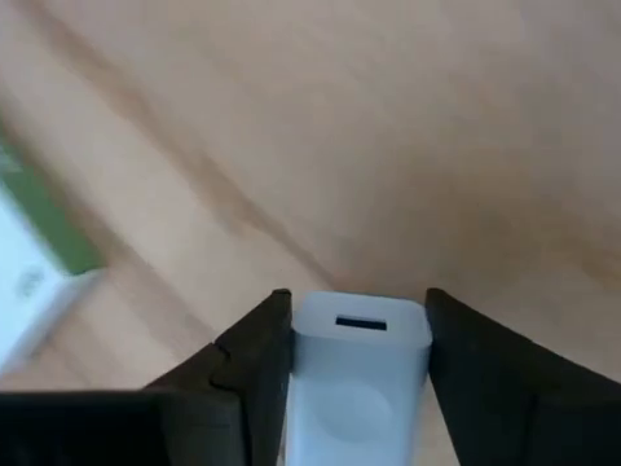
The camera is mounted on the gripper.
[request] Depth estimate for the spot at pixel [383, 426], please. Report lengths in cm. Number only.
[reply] 10.6
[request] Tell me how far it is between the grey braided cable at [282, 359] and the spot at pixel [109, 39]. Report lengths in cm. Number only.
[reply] Not in this picture
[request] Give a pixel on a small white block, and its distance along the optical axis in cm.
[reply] [360, 374], 10.2 centimetres
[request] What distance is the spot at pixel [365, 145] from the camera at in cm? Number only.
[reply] 10.8
